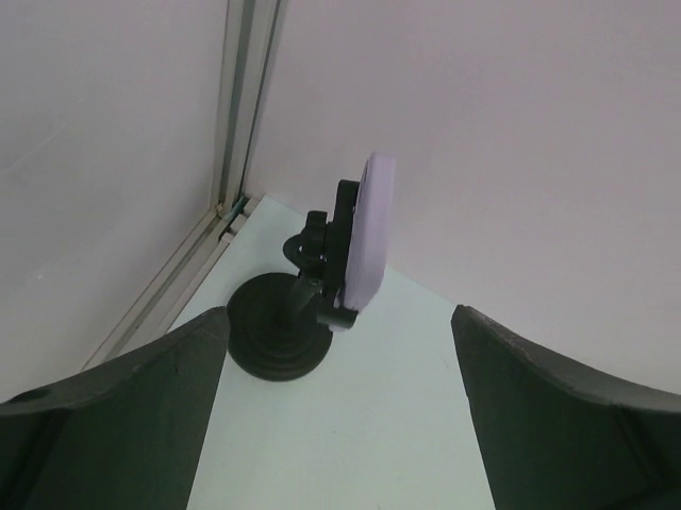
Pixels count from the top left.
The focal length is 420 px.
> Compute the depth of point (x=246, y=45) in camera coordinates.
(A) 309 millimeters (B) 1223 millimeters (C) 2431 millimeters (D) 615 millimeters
(A) 309 millimeters
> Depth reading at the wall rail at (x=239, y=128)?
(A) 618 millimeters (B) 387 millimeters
(B) 387 millimeters
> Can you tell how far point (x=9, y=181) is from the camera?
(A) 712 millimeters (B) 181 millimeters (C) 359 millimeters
(B) 181 millimeters
